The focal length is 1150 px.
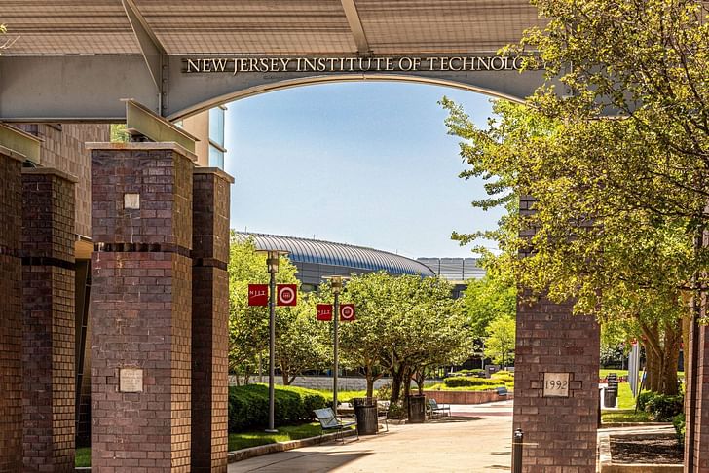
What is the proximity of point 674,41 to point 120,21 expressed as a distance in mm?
7583

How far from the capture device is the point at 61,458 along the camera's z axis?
1641 centimetres

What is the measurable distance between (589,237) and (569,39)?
2.03 metres

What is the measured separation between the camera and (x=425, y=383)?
258 feet

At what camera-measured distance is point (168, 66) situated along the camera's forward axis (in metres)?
15.8

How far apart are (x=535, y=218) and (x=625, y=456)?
8.76 meters

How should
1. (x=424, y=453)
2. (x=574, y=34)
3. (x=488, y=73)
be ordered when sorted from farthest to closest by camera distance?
(x=424, y=453), (x=488, y=73), (x=574, y=34)

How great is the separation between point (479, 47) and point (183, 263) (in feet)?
16.0

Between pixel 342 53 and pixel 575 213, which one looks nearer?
pixel 575 213

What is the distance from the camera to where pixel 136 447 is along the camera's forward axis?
1448 cm

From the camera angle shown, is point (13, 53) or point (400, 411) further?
point (400, 411)

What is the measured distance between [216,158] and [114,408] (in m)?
30.9

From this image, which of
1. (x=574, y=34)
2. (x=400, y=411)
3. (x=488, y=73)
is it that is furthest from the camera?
(x=400, y=411)

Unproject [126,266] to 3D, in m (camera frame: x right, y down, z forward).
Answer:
(-2.90, 0.38, 14.59)

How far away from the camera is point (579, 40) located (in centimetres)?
1098

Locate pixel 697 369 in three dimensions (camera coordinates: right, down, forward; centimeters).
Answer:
(449, 174, 1500)

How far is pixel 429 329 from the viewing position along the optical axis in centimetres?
4225

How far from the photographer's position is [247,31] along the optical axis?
50.2 ft

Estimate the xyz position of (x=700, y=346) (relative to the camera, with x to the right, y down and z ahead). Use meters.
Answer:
(4.39, 1.40, 14.55)

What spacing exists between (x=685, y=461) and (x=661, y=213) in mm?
5850

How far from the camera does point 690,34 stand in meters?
10.5

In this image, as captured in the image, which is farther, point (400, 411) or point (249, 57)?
point (400, 411)

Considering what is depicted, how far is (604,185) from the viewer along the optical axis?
36.7 ft
